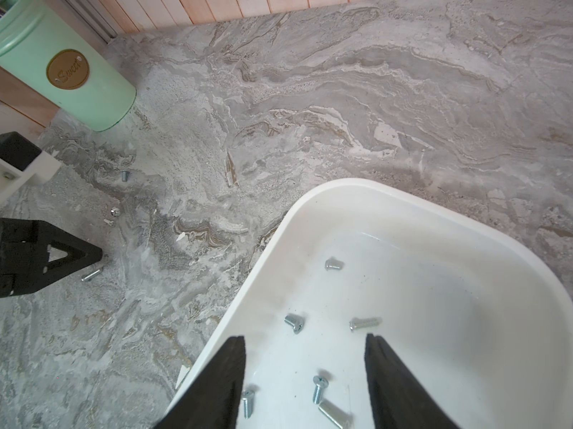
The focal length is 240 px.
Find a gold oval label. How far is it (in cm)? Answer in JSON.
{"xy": [68, 66], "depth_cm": 35.9}
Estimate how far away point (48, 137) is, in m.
0.494
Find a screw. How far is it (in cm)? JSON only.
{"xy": [321, 383], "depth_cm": 18.5}
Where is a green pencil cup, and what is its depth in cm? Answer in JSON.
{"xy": [30, 42], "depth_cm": 32.5}
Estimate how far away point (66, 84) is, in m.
0.366
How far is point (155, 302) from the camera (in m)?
0.265
